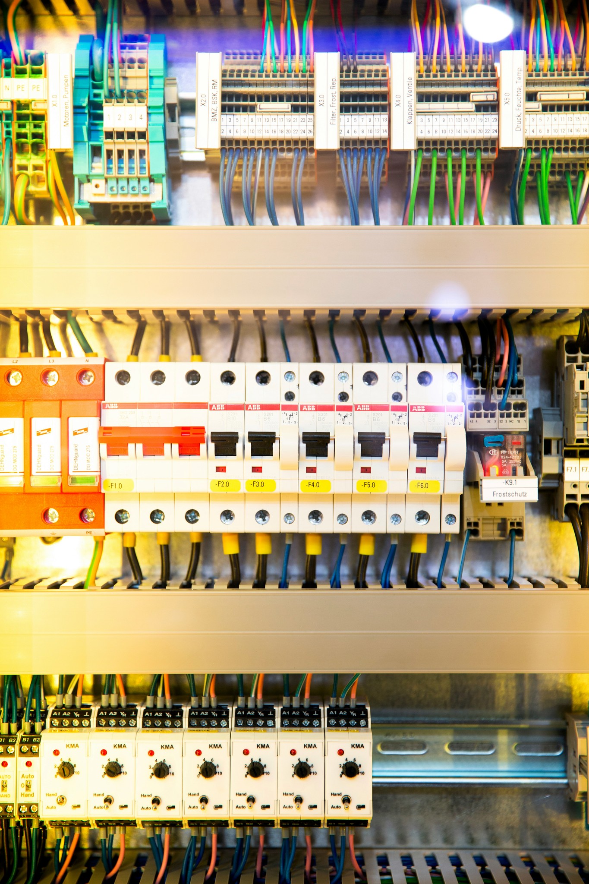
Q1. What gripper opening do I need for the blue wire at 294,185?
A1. 0.3 centimetres

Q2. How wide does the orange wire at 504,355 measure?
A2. 0.3 centimetres

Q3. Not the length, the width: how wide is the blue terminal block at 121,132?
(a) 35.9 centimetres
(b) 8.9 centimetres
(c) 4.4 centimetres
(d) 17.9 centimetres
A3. c

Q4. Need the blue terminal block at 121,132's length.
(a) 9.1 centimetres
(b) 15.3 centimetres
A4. a

